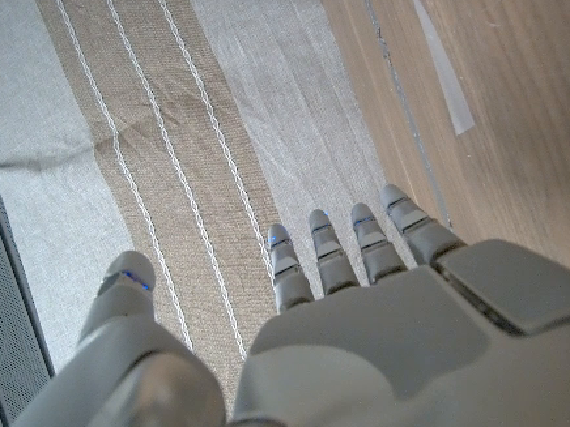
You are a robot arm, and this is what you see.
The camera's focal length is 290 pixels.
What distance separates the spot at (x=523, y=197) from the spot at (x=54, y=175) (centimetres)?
approx. 83.8 centimetres
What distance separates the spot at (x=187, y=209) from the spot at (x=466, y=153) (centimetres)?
approx. 54.6 centimetres
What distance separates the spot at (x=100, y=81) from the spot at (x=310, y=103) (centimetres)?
approx. 47.4 centimetres
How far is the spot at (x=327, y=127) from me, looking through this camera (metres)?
approx. 0.581 metres
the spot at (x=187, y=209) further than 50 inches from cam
no
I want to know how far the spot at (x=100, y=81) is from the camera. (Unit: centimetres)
approx. 67.6 centimetres
